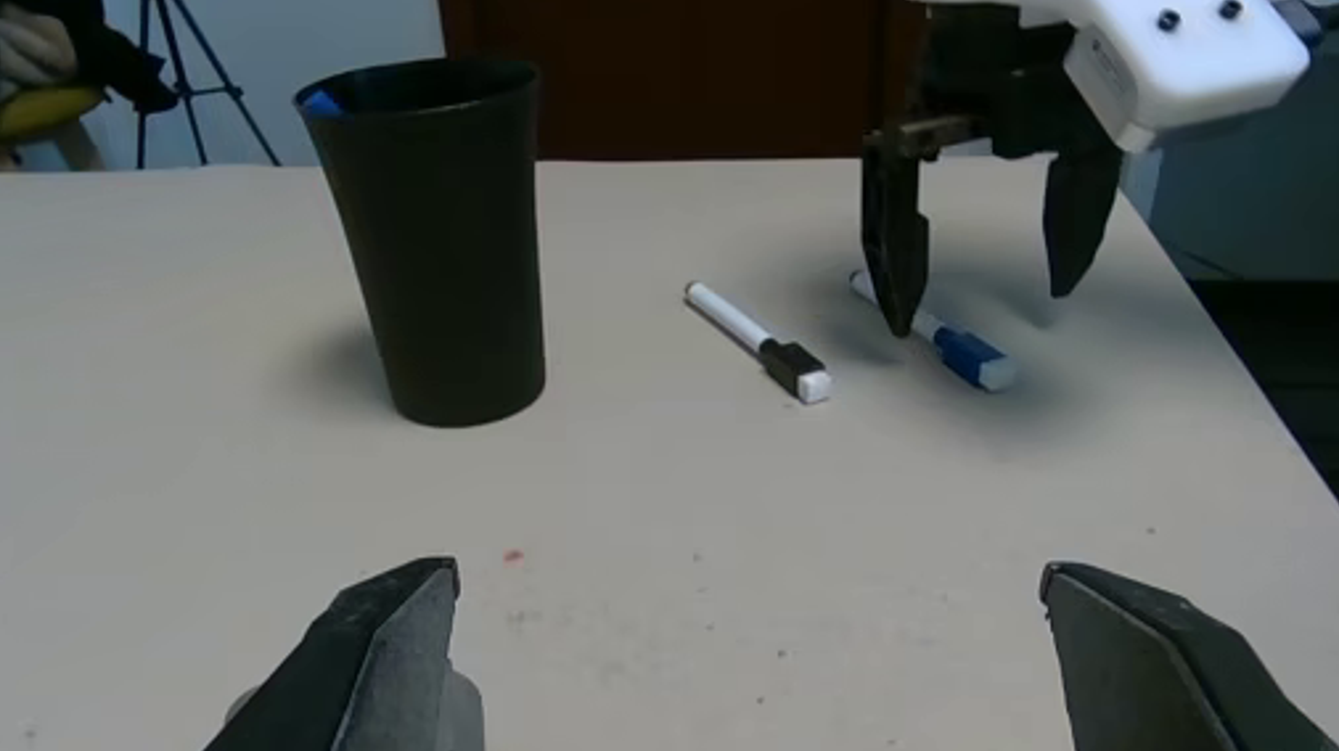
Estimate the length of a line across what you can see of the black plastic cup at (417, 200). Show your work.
True size ≈ 13.1 cm
Edge pixels: (414, 62), (424, 422)
Size in the image = √((424 - 414)² + (422 - 62)²) = 360 px
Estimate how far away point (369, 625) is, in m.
0.098
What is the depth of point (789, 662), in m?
0.268
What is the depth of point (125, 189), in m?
0.674
